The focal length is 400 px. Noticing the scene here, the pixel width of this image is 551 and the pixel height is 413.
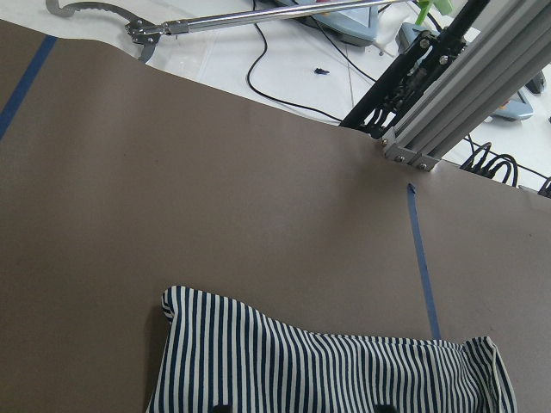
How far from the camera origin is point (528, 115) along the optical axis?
889mm

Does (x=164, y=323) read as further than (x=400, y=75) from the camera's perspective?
No

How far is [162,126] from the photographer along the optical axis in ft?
1.240

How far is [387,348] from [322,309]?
0.064 meters

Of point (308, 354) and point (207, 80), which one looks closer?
point (308, 354)

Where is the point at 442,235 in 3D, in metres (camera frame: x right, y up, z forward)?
(0.186, -0.030, 0.448)

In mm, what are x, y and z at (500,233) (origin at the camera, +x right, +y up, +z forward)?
(275, -30, 490)

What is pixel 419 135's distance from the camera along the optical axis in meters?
0.445

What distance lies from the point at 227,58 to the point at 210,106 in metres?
0.258

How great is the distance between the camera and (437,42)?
47.3 cm

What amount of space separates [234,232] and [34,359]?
16.9 centimetres

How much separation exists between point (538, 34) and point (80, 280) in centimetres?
41.4

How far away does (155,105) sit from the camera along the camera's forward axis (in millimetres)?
388

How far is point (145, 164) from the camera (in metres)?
0.350

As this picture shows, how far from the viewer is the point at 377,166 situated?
1.526ft

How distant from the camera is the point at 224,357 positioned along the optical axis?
0.288 m

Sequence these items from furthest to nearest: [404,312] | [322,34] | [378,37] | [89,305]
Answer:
[378,37], [322,34], [404,312], [89,305]

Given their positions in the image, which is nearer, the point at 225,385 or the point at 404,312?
the point at 225,385

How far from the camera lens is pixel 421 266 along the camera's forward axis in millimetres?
411

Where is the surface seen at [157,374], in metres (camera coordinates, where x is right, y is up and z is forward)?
(-0.079, -0.112, 0.270)

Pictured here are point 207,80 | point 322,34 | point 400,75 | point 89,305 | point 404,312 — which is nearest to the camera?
point 89,305

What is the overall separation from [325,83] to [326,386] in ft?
1.758

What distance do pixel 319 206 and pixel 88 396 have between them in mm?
252
